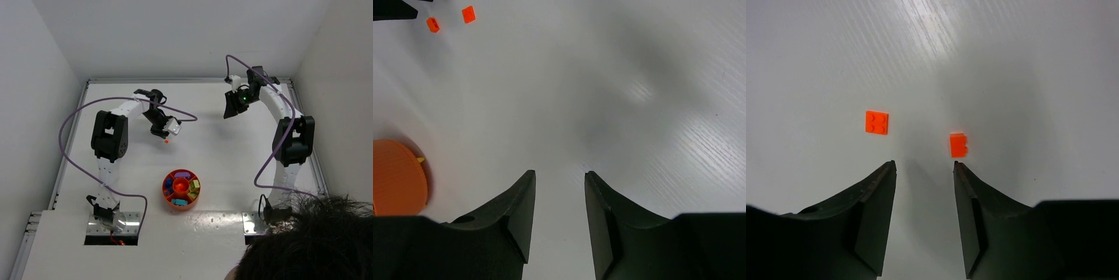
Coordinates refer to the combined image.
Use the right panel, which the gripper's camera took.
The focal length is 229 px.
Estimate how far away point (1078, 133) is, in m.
0.157
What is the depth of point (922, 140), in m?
0.171
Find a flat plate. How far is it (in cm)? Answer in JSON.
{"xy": [877, 122], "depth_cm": 16.9}
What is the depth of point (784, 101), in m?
0.173
